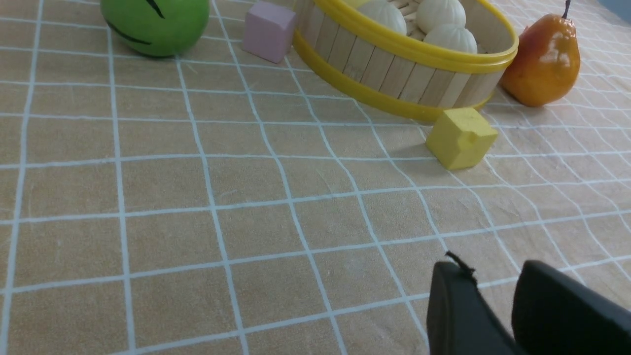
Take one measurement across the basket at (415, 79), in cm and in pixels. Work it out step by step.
Real span ≈ 18.2 cm
Edge pixels: (303, 60), (511, 60)
Span in the image = 511 - 303 = 208 px
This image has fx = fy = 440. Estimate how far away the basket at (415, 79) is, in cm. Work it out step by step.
Distance = focal length · real span / span in the image = 440 · 18.2 / 208 = 38.5 cm
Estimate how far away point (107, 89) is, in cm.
30.0
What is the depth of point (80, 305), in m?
0.200
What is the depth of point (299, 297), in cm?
23.6
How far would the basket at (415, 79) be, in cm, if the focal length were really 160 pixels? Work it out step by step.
Distance = focal length · real span / span in the image = 160 · 18.2 / 208 = 14.0 cm
